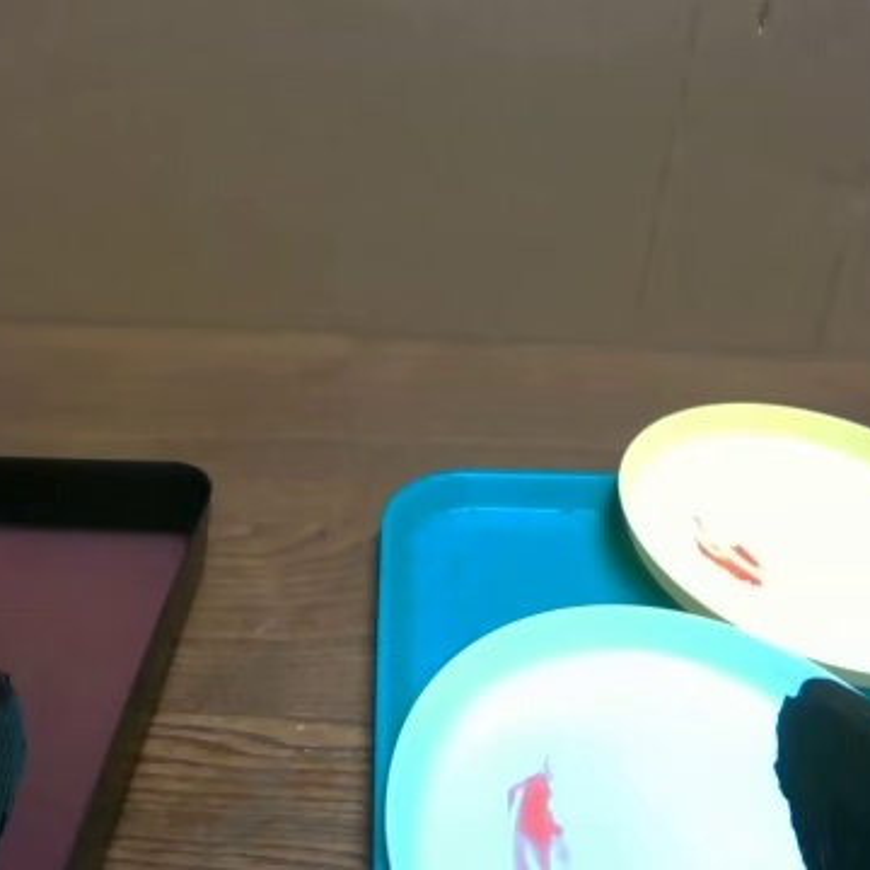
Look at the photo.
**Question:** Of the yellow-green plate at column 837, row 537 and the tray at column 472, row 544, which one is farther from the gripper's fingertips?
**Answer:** The yellow-green plate

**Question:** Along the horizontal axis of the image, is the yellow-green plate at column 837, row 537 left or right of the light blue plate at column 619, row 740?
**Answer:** Right

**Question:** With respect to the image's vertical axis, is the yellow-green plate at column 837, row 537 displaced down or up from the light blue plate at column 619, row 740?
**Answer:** Up

